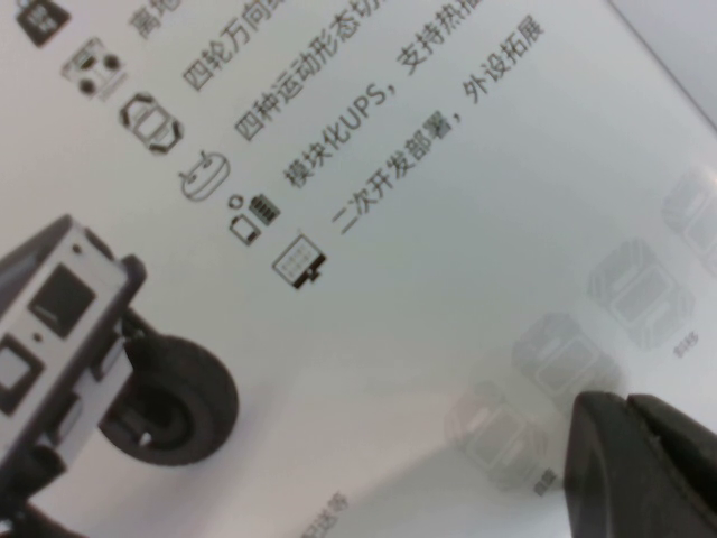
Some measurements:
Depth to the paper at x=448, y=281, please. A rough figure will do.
12 cm
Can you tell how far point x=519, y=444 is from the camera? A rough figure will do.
12 cm
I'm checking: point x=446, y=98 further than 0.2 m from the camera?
no
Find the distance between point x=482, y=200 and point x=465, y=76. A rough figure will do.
2 cm
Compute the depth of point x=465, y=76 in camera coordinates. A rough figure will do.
12 cm
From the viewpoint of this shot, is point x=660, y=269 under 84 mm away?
no
